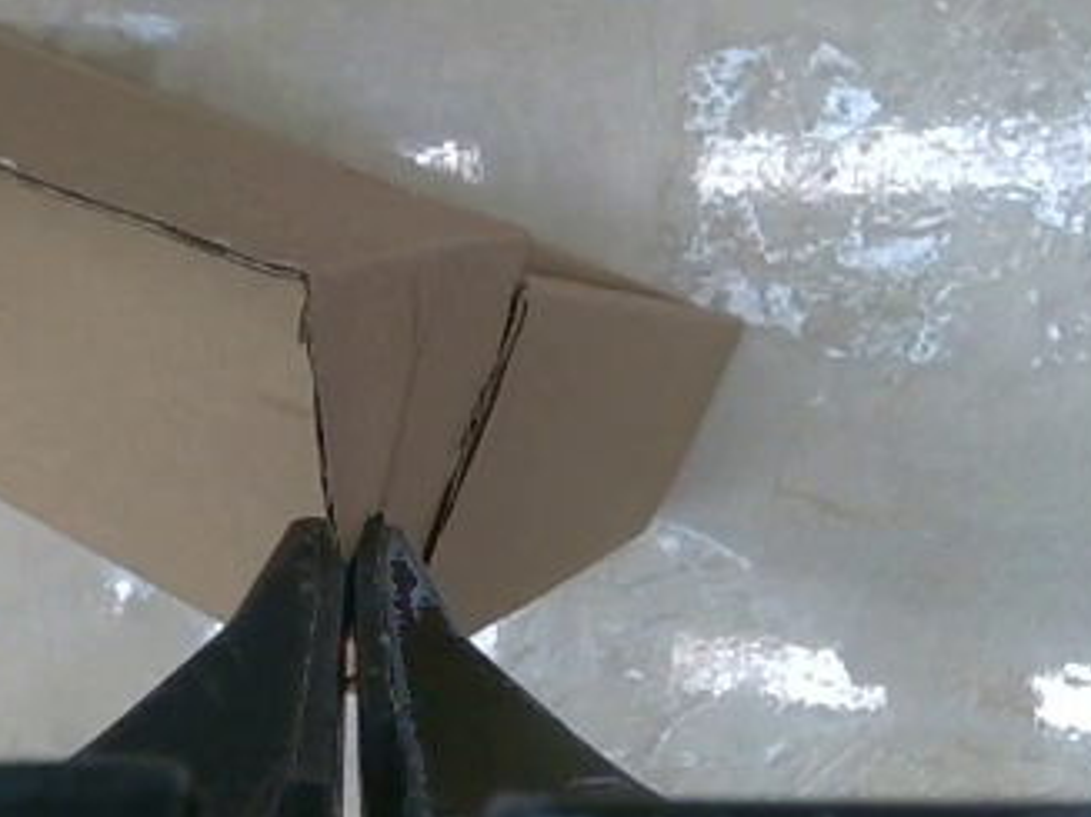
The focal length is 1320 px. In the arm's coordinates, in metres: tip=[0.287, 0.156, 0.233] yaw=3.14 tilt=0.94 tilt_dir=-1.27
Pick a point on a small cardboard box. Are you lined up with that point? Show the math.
Small cardboard box: pixel (171, 328)
Where the gripper would land if lowered straight down: (485, 512)
Gap right in the image ≈ -0.031 m
Gap up in the image ≈ 0.026 m
Image right, in the arm's axes = (cos(yaw), sin(yaw)) = (cos(3.14), sin(3.14)) = (-1.000, 0.002)
Image up, in the arm's axes = (-sin(yaw), cos(yaw)) = (-0.002, -1.000)
Move = gap right × image right + gap up × image up = -0.031 × (-1.000, 0.002) + 0.026 × (-0.002, -1.000) = (0.031, -0.026) m
New position = tip + move = (0.287, 0.156) + (0.031, -0.026) = (0.318, 0.130) m
Distance to move = √(0.031² + (-0.026)²) = 0.040 m
Lined up (within 0.02 m)? 0.040 ≥ 0.02, so no
